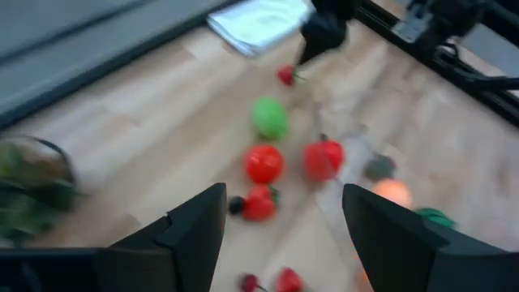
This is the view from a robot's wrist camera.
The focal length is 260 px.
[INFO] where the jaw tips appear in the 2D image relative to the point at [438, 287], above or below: Above.
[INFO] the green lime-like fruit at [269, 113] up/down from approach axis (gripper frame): 0.026 meters down.
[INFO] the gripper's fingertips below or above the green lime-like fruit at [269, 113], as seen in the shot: Below.
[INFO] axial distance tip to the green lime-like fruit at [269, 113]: 0.277 meters.
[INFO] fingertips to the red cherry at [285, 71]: 0.382 meters.
